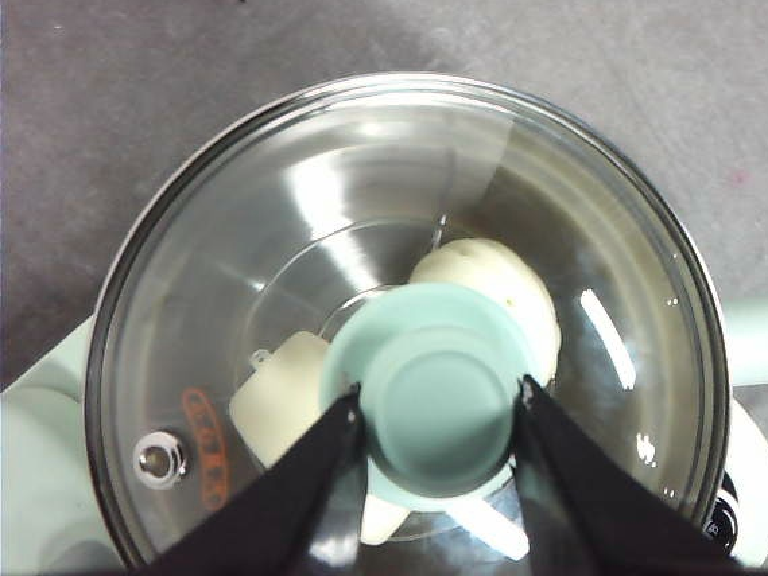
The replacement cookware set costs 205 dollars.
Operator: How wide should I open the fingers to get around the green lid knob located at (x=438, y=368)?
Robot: 38 mm
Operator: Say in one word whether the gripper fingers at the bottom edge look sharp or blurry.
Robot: Blurry
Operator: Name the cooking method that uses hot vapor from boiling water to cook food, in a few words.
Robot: Steaming
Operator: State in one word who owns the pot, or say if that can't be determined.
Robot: Unknown
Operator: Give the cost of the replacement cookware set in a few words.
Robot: 205 dollars
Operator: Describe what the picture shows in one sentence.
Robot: A black gripper is positioned at the pale green knob of a clear, metal-rimmed lid on a pot with some cream-colored objects inside, on a gray surface.
